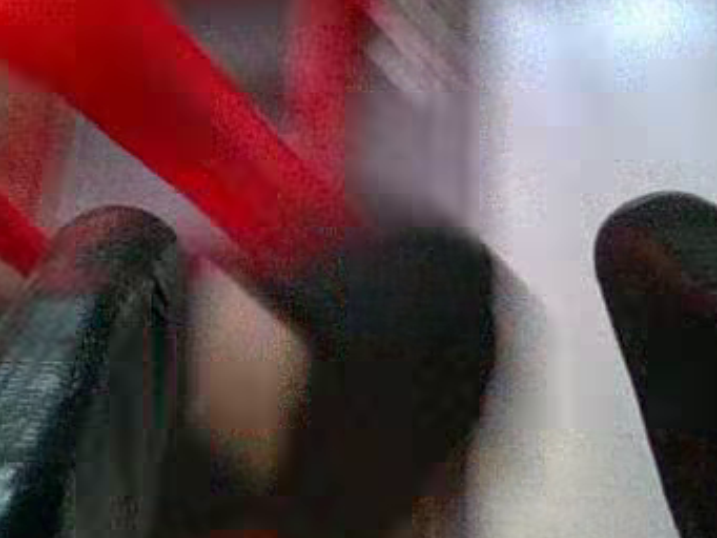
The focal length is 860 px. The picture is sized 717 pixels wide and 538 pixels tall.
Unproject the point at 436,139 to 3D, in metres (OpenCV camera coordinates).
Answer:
(0.076, -0.128, 0.825)

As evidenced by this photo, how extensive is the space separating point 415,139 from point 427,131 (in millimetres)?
15

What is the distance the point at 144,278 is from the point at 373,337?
23.4 cm

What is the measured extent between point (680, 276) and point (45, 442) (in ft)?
0.20

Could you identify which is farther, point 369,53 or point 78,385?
point 369,53

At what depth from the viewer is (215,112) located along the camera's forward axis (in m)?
0.61

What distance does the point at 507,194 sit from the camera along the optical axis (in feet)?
2.57

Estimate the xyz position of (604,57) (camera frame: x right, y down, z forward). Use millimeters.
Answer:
(236, -204, 800)

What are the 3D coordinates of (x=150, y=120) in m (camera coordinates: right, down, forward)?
(-0.148, -0.105, 0.591)

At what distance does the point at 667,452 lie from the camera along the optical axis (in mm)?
90

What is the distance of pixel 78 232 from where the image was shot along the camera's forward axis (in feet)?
0.30

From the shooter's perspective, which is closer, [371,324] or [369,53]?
[371,324]

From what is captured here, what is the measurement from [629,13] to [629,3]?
12 mm

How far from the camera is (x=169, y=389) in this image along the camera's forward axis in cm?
9.9

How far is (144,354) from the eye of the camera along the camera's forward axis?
8.1cm

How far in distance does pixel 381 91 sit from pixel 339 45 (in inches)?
3.51

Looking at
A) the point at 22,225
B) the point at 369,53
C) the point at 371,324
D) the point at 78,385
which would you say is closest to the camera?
the point at 78,385

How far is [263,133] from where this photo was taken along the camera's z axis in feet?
2.19

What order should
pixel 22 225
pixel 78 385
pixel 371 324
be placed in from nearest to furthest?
1. pixel 78 385
2. pixel 371 324
3. pixel 22 225

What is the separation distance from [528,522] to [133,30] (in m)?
0.48

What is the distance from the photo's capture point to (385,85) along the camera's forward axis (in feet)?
2.83

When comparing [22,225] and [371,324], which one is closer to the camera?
[371,324]

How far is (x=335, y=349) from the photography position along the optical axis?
0.31 metres
